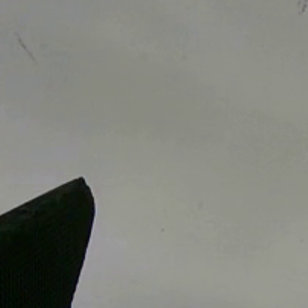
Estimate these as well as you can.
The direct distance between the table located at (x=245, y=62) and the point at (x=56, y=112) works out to 10.3 cm.
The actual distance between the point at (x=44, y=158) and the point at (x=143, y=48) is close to 7.4 cm.
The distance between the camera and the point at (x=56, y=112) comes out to 30.1 cm.
